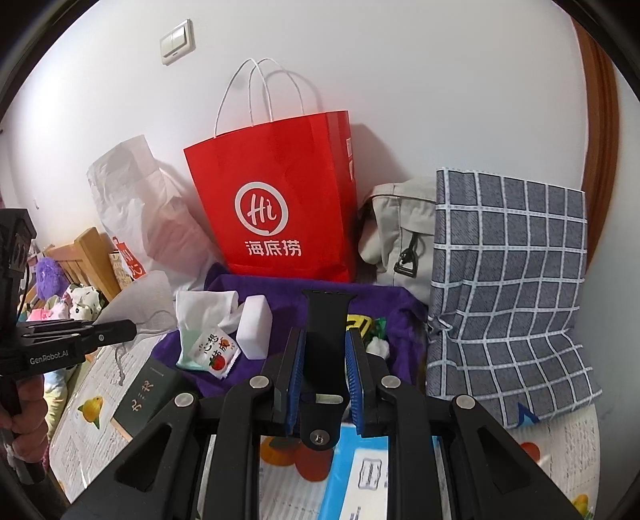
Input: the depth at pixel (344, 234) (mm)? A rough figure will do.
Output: about 341 millimetres
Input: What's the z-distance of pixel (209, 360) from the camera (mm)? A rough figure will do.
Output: about 295 millimetres
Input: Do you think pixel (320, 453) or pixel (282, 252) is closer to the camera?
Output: pixel (320, 453)
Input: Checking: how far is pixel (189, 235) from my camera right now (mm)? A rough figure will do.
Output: about 398 millimetres
